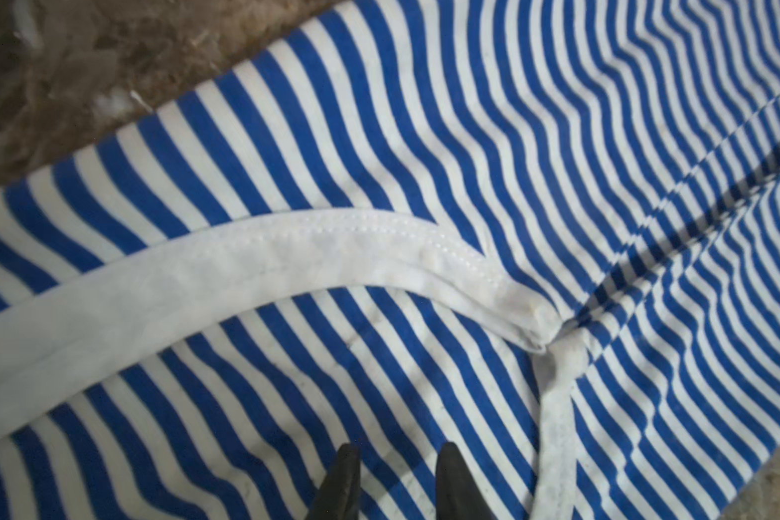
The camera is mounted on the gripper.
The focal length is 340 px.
Own-frame vertical gripper shift toward the striped cloth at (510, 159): up
gripper advance needed to reach the striped cloth: 4.8 cm
the striped cloth lateral side relative to the gripper: right
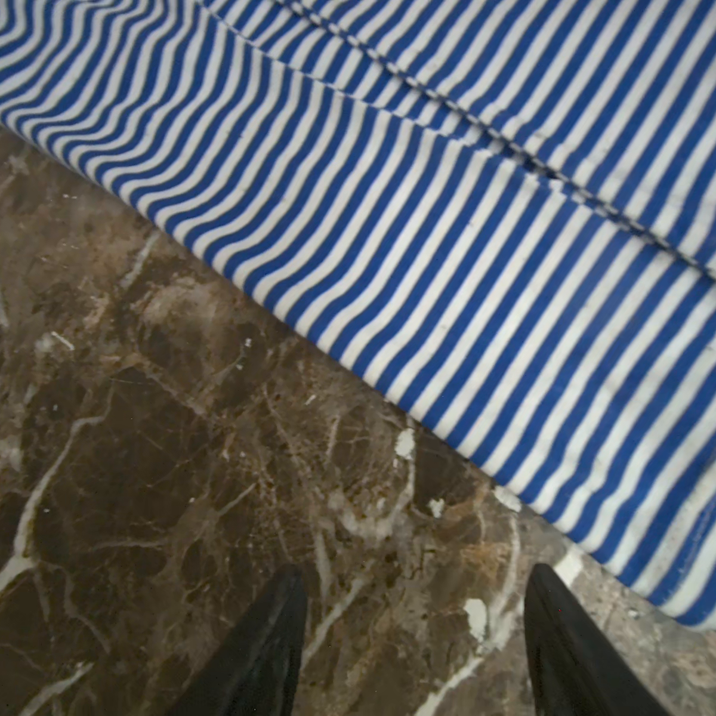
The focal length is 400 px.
Own-frame vertical gripper shift toward the striped cloth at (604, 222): up
gripper advance needed to reach the striped cloth: 7.9 cm
the striped cloth lateral side relative to the gripper: right
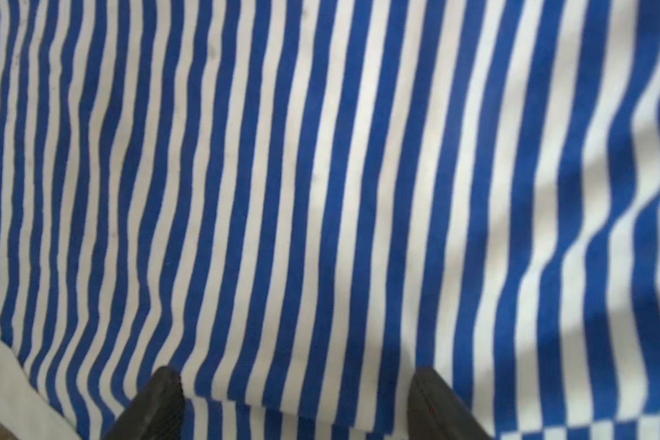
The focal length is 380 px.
Own-frame vertical gripper shift toward the striped cloth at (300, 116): up
gripper advance needed to reach the striped cloth: 4.1 cm
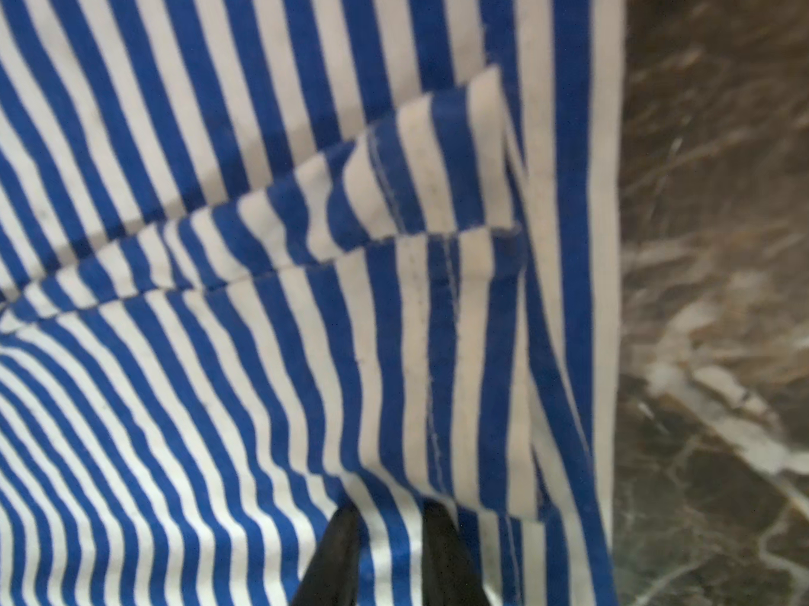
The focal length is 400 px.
Own-frame vertical gripper shift toward the striped cloth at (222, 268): up
gripper advance needed to reach the striped cloth: 0.6 cm
